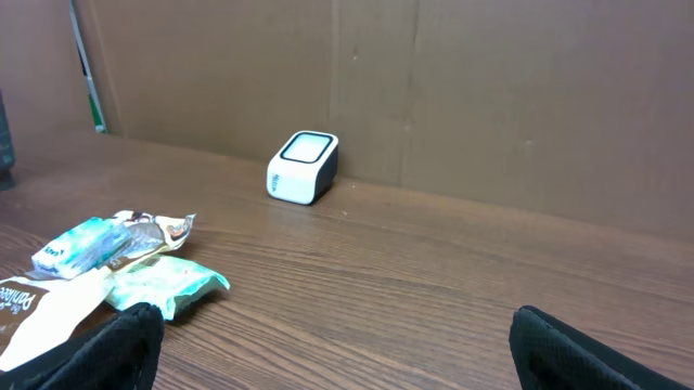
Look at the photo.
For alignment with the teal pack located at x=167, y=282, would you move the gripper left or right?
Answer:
Left
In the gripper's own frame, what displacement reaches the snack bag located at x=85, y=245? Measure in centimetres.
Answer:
Left 26.2 cm, down 12.2 cm, forward 22.4 cm
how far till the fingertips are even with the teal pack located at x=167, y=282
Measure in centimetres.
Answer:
About 20.4 cm
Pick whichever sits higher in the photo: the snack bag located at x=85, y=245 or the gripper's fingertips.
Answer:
The snack bag located at x=85, y=245
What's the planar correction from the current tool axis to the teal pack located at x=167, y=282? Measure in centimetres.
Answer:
Left 17.5 cm, down 15.2 cm
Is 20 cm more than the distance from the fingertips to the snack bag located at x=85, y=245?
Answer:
No
